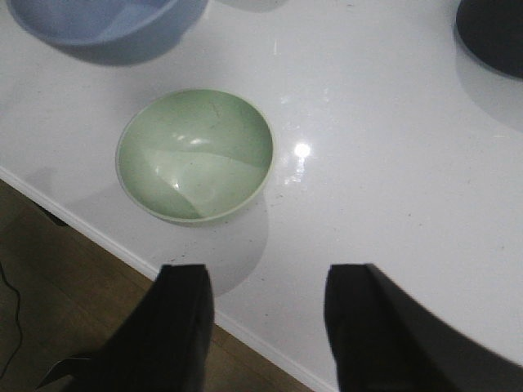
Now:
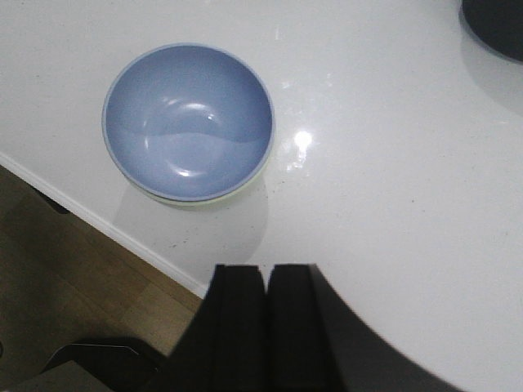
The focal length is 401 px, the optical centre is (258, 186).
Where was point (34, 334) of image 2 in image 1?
[32, 347]
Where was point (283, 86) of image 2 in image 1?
[282, 101]
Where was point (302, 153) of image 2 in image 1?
[300, 167]
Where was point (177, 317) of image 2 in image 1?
hidden
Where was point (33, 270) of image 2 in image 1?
[31, 283]
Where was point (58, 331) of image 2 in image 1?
[55, 344]
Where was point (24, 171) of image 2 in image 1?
[25, 186]
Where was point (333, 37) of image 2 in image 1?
[330, 53]
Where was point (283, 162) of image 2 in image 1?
[282, 176]
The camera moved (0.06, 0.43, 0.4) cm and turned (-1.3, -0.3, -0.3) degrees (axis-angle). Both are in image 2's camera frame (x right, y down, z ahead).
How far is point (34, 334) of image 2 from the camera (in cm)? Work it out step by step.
In image 1: (32, 347)
Lens distortion: small
Without the rotation = (32, 347) rotated by (1.3, 0.3, 0.3) degrees = (36, 335)
Parallax in x = 36 - 34 = 2 px, too small to triangulate
Estimated depth ≈ 102.9 cm
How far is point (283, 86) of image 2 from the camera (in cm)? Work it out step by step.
In image 1: (282, 101)
Lens distortion: small
Without the rotation = (282, 101) rotated by (1.3, 0.3, 0.3) degrees = (285, 92)
Parallax in y = 92 - 86 = 6 px, too small to triangulate
Estimated depth ≈ 42.8 cm
